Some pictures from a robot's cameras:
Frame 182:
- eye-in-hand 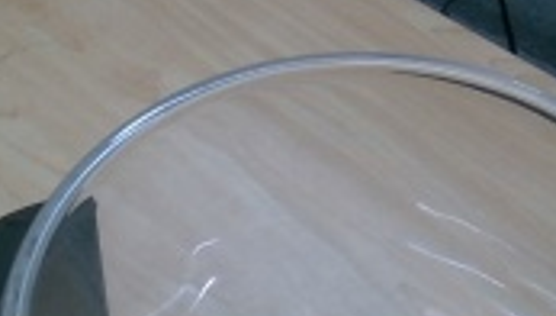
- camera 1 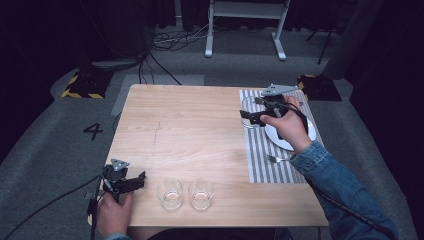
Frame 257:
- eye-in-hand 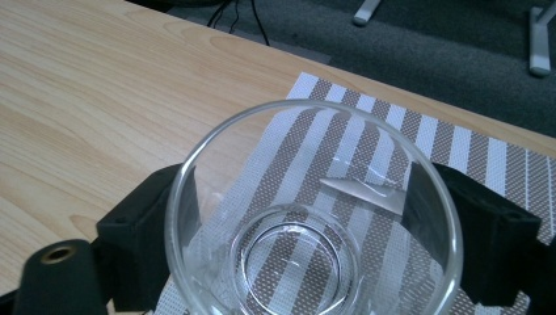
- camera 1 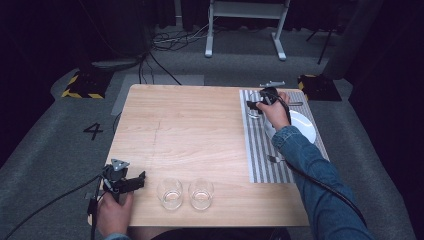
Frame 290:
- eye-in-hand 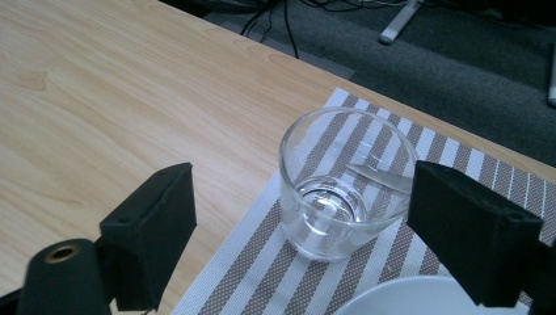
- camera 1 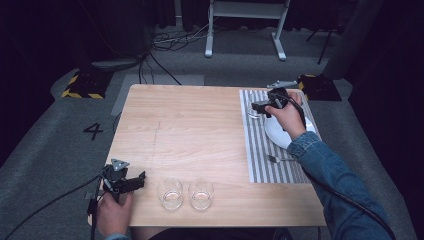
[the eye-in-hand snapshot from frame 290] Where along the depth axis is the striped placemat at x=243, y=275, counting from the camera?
around 194 mm

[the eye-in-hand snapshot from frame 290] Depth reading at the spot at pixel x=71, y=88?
around 282 mm

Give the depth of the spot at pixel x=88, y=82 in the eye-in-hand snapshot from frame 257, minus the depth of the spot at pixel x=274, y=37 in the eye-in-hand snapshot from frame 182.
-220 mm

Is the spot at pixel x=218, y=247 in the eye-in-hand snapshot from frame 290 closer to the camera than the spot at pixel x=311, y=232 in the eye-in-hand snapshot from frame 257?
no

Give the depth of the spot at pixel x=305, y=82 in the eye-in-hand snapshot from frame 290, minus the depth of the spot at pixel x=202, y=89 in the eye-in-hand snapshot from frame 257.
91 mm

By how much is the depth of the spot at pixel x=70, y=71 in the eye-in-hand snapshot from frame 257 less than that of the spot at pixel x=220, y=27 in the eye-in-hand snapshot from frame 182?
220 mm

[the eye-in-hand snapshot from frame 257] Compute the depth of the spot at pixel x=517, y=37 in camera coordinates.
around 1361 mm

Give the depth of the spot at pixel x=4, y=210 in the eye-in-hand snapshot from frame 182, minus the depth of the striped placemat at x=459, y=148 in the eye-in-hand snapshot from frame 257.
153 mm

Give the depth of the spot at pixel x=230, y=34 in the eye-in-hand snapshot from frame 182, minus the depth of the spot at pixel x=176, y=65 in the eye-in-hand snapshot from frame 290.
126 mm

